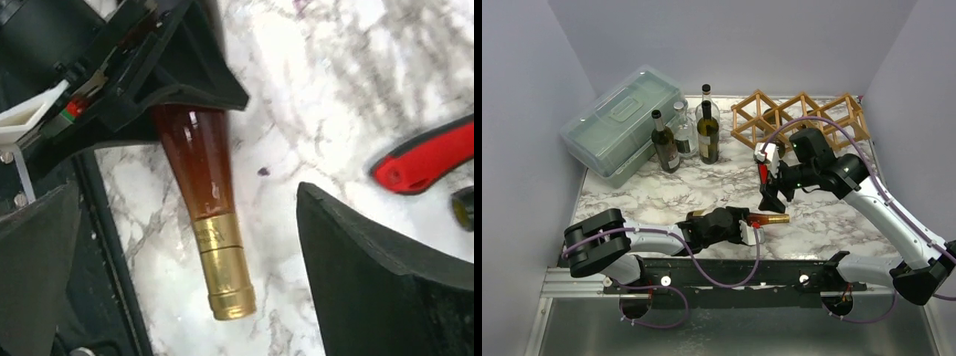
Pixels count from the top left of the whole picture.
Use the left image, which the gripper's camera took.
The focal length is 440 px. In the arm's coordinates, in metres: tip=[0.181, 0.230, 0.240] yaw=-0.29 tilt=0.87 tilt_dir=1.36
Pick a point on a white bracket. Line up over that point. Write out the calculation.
White bracket: at (12, 128)
Where the gripper would land: (215, 167)
Error right in the image ≈ -0.077 m
Error up in the image ≈ 0.024 m
Image right, in the arm's axes = (cos(yaw), sin(yaw)) = (cos(-0.29), sin(-0.29)) = (0.958, -0.286)
Image up, in the arm's axes = (-sin(yaw), cos(yaw)) = (0.286, 0.958)
Move = error right × image right + error up × image up = -0.077 × (0.958, -0.286) + 0.024 × (0.286, 0.958) = (-0.067, 0.045) m
Target = tip + move = (0.181, 0.230) + (-0.067, 0.045) = (0.114, 0.275) m
Length of the move = √((-0.067)² + 0.045²) = 0.081 m
Lined up before the move (within 0.02 m)? 0.081 ≥ 0.02, so no
